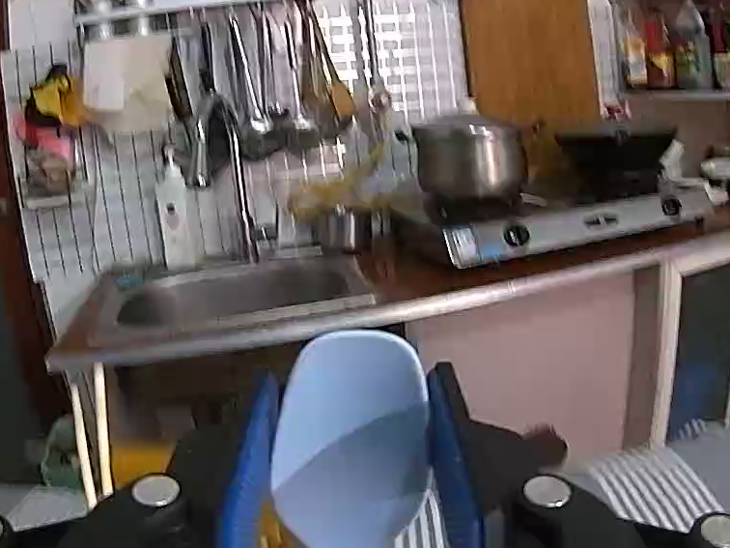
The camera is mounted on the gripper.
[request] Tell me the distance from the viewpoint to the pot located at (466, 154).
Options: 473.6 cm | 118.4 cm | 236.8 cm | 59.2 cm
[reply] 118.4 cm
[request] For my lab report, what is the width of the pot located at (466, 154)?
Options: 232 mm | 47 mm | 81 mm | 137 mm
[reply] 232 mm
